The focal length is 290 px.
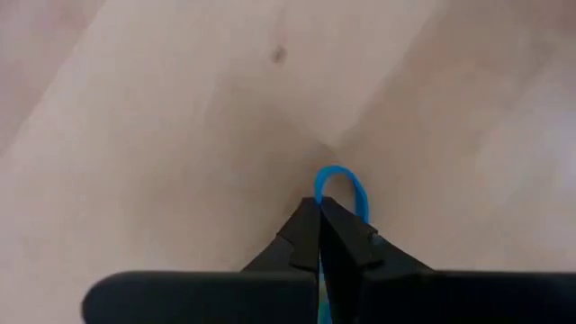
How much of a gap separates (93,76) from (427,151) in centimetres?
12.7

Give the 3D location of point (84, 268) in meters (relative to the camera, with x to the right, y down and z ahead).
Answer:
(-0.078, 0.039, 0.109)

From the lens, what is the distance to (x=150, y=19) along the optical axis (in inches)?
3.90

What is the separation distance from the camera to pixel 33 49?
97 millimetres

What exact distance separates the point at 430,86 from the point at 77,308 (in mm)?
161

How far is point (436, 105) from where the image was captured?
115 millimetres

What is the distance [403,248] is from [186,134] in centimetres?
9.9

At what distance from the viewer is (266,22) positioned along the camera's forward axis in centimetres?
10.3

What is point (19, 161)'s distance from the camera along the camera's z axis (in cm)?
10.1

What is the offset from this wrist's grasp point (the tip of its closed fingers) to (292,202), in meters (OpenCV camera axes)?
(-0.009, -0.004, 0.005)

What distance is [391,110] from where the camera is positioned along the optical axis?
11.3 cm

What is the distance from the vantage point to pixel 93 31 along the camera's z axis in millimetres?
98

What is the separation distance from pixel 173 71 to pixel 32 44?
4.6 centimetres

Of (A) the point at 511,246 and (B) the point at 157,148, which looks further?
(A) the point at 511,246

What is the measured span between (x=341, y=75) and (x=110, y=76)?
82 millimetres

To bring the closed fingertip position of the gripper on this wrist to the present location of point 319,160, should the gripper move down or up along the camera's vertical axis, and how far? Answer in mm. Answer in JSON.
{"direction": "up", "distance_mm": 21}

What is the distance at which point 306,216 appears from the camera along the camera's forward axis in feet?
0.29

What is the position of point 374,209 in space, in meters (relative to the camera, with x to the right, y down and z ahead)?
(0.034, 0.018, 0.118)

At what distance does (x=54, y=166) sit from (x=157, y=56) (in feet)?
0.18

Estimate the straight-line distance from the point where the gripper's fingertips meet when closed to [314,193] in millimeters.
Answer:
9

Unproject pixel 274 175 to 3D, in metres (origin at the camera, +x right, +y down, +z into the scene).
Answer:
(-0.006, 0.004, 0.112)

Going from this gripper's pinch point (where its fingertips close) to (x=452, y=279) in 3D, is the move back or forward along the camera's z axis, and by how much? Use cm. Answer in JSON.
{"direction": "back", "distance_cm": 7.5}

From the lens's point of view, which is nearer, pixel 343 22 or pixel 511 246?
pixel 343 22

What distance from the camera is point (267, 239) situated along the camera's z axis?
4.54 inches
